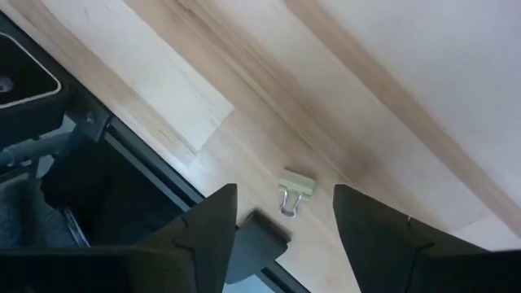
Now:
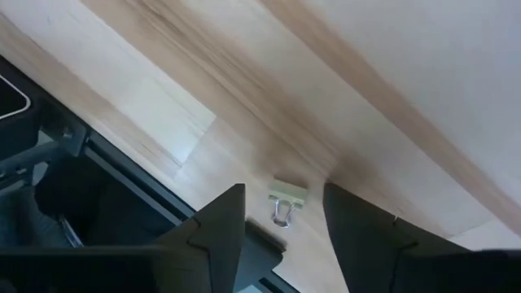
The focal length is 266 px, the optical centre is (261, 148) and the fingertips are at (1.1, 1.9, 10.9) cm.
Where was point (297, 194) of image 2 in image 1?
[306, 184]
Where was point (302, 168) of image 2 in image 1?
[311, 159]
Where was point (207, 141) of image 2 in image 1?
[223, 130]
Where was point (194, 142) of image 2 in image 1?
[210, 131]
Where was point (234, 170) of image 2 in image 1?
[245, 159]
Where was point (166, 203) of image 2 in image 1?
[178, 190]
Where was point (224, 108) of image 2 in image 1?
[242, 99]
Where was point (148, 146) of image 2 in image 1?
[166, 134]
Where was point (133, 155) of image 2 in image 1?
[151, 142]
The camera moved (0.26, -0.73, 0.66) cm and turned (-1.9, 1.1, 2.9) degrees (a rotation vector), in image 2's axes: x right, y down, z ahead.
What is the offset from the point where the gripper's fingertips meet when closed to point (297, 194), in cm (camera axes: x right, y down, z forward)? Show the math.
Same point in image 1: (306, 184)
Lens distortion: small
Without the rotation = (306, 184) rotated by (1.9, -1.1, -2.9) degrees = (302, 173)
Parallax in y = 173 - 194 = -21 px
Pixels from centre = 173 - 148 = 25 px
Depth = (focal length * move down - pixels from centre * move ahead) / parallax = (266 * (-0.73) - 25 * 0.66) / (-21) = (-194.18 - 16.5) / (-21) = -210.68 / (-21) = 10.0 cm
Right of the camera = (x - centre x) * depth / focal length = (297 - 261) * 10.0 / 266 = 1.4 cm
Down from the camera = (y - centre y) * depth / focal length = (194 - 148) * 10.0 / 266 = 1.7 cm
From the fingertips = (right, down, depth) - fingertips = (1.4, 1.7, 10.0) - (1.1, 1.9, 10.9) = (0.3, -0.2, -0.9) cm
Would the fingertips close on that exact spot? yes
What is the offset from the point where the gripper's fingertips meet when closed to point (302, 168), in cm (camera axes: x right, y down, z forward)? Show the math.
Same point in image 1: (311, 159)
Lens distortion: small
Without the rotation = (311, 159) rotated by (1.9, -1.1, -2.9) degrees = (306, 148)
Parallax in y = 148 - 168 = -20 px
Pixels from centre = 148 - 148 = 0 px
Depth = (focal length * move down - pixels from centre * move ahead) / parallax = (266 * (-0.73) - 0 * 0.66) / (-20) = (-194.18 - 0) / (-20) = -194.18 / (-20) = 9.7 cm
Right of the camera = (x - centre x) * depth / focal length = (302 - 261) * 9.7 / 266 = 1.5 cm
Down from the camera = (y - centre y) * depth / focal length = (168 - 148) * 9.7 / 266 = 0.7 cm
From the fingertips = (right, down, depth) - fingertips = (1.5, 0.7, 9.7) - (1.1, 1.9, 10.9) = (0.4, -1.2, -1.2) cm
Would the fingertips close on that exact spot? maybe
